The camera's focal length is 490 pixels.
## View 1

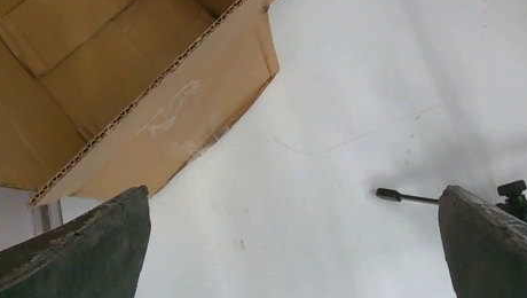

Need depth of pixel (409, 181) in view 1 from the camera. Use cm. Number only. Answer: 44.8
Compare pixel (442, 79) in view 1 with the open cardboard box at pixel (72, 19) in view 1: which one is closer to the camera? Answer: pixel (442, 79) in view 1
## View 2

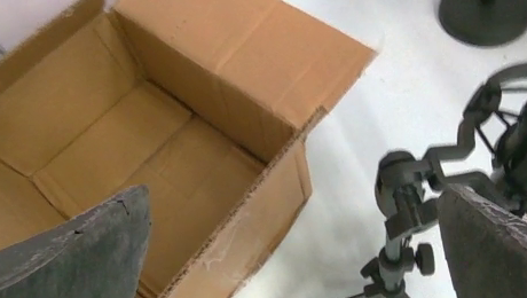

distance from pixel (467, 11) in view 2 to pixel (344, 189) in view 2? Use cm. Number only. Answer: 26.9
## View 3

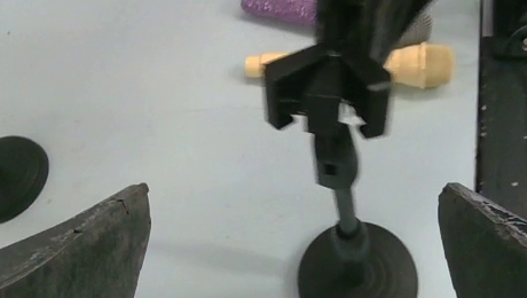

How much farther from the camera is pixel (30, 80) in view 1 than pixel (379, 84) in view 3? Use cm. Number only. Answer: 34.7
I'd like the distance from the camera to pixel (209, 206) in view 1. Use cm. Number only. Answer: 48.1
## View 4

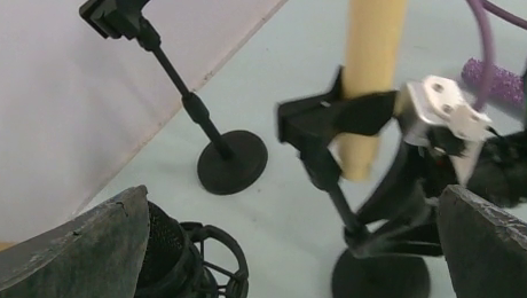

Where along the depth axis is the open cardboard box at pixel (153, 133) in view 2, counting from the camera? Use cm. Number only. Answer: 59.8
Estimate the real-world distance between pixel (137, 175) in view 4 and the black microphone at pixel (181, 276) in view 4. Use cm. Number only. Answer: 53.4
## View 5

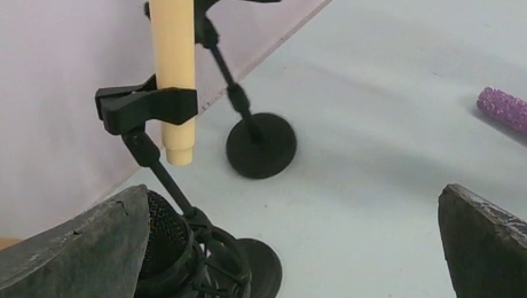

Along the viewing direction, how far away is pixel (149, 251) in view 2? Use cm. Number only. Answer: 53.0
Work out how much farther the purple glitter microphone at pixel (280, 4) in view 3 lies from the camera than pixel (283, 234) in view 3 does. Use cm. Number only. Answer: 11.4
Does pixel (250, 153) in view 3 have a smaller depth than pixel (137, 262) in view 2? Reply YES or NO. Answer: NO
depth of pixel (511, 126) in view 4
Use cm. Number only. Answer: 61.6
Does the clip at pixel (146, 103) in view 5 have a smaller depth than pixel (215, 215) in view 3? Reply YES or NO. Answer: YES
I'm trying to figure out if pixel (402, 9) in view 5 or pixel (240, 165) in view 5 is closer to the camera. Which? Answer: pixel (240, 165) in view 5
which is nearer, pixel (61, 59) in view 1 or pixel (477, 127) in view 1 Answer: pixel (477, 127) in view 1
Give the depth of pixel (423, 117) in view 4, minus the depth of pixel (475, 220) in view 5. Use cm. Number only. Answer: 19.3
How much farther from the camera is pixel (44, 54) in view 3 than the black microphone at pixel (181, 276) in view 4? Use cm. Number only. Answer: 39.8
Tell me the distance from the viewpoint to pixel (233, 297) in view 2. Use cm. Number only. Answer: 49.4
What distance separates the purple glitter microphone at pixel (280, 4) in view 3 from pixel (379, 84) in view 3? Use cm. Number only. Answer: 45.5
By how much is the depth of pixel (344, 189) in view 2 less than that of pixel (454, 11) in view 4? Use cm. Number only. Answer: 25.9
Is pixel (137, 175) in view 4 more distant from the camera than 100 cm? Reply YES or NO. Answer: NO
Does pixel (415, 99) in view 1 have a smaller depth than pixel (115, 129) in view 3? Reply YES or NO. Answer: YES
